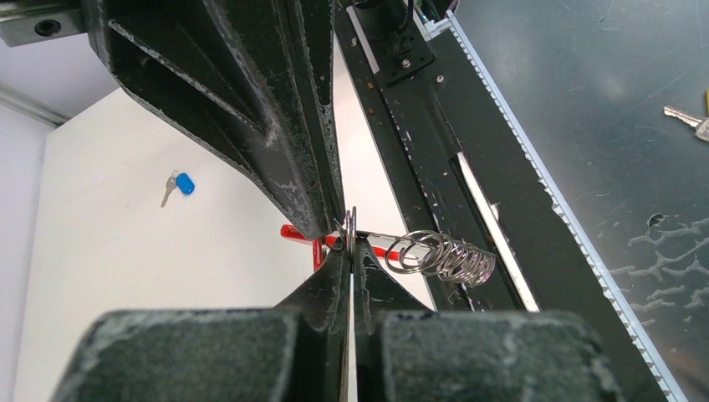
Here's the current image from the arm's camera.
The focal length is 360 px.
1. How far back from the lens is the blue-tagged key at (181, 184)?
Estimated at 57.8 cm.
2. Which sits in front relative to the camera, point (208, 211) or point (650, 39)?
Point (650, 39) sits closer.
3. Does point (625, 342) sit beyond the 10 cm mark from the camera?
yes
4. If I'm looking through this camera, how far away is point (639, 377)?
Point (639, 377) sits about 29.6 cm away.
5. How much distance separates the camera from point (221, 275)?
Point (221, 275) sits about 50.0 cm away.
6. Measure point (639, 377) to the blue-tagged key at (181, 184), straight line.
~61.4 cm
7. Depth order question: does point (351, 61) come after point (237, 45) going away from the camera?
yes
